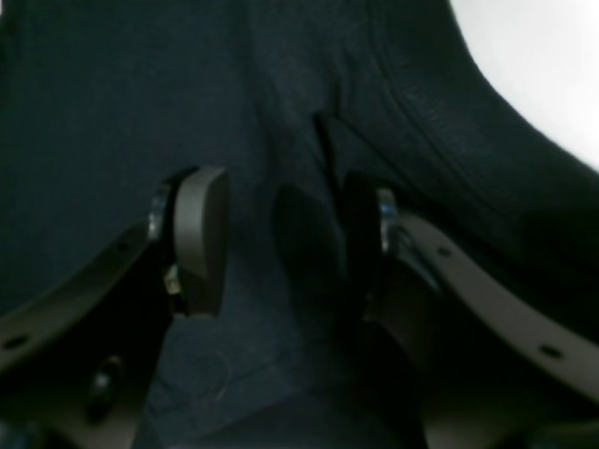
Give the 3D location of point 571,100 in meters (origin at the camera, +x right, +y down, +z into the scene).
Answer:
(0.080, -0.037, 0.105)

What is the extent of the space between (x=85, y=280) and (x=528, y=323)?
82mm

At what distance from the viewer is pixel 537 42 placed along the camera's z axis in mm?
108

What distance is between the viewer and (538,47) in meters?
0.108

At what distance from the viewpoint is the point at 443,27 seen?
0.390 feet

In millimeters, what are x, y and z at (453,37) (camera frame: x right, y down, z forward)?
(52, -63, 118)

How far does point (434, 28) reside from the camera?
0.120 m

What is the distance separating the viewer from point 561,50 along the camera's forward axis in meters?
0.105

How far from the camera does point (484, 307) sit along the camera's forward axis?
0.062 m

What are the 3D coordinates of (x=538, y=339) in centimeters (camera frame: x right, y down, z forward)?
(3.7, 1.8, 5.6)

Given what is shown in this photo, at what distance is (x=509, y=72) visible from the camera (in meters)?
0.112

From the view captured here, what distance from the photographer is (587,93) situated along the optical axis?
4.06 inches

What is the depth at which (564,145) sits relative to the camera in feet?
0.353
